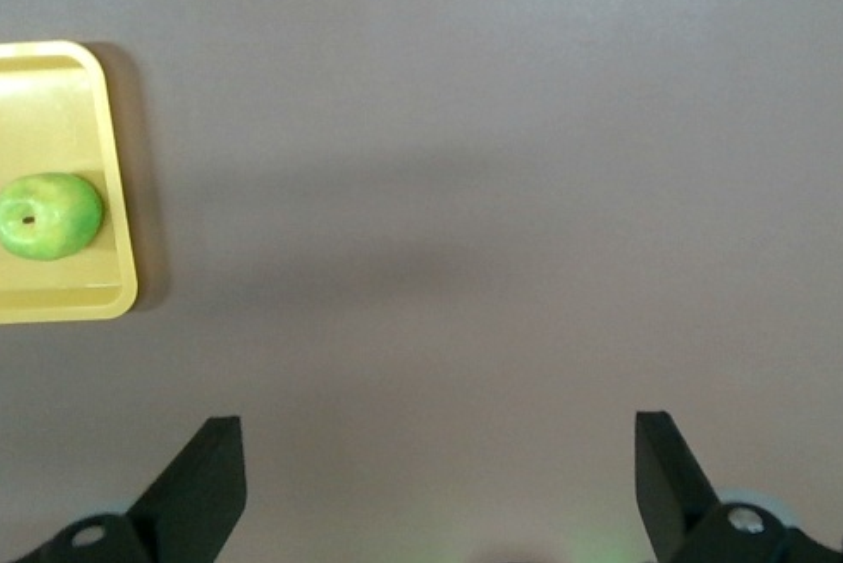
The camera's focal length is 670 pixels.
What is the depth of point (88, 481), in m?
0.709
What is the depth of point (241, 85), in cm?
62.0
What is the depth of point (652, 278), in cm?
64.1
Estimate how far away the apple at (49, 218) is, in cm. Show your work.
Real size: about 7.7 cm
Opposite edges: (49, 173), (49, 259)
Size in pixels = 259 - 173 = 86 px
Distance from the camera = focal length * real size / size in pixels = 670 * 7.7 / 86 = 60.0 cm
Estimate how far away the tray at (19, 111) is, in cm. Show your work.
Real size: about 26.6 cm
Opposite edges: (22, 44), (34, 321)
Size in pixels = sqrt((34 - 22)^2 + (321 - 44)^2) = 277 px
Distance from the camera = focal length * real size / size in pixels = 670 * 26.6 / 277 = 64.3 cm
